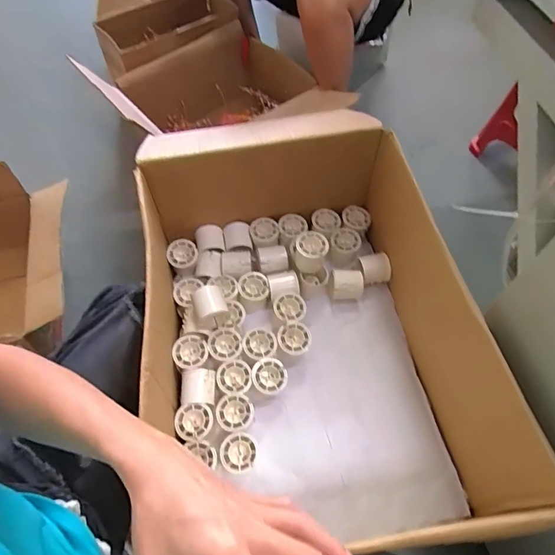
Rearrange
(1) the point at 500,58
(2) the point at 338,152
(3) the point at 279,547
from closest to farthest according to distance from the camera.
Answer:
(3) the point at 279,547, (2) the point at 338,152, (1) the point at 500,58

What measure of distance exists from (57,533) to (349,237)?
2.004ft

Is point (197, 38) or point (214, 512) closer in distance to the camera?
point (214, 512)

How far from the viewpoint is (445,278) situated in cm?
66.6

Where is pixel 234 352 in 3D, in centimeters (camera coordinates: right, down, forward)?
(-7.0, 12.0, 68.4)

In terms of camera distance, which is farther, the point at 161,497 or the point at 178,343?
the point at 178,343

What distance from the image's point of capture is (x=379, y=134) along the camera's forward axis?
0.694m

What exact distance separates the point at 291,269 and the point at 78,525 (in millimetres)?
483

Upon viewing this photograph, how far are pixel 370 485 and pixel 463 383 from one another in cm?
20.5

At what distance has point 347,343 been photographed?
75.0 centimetres

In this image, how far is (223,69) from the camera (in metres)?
1.221

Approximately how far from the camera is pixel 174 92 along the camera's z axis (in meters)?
1.226

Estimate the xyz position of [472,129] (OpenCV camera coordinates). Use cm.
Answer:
(58.5, -44.4, 128.0)

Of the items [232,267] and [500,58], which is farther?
[500,58]

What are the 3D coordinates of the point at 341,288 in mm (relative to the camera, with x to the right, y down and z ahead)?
(114, 20, 764)

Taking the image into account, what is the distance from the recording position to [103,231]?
3.717ft

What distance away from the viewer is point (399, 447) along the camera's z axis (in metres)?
0.667

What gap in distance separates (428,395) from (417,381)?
0.056 metres

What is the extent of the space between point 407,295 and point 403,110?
0.899 meters

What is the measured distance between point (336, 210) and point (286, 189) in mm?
131

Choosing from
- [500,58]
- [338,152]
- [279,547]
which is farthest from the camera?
[500,58]

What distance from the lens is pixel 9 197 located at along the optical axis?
0.989 m

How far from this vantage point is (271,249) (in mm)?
799
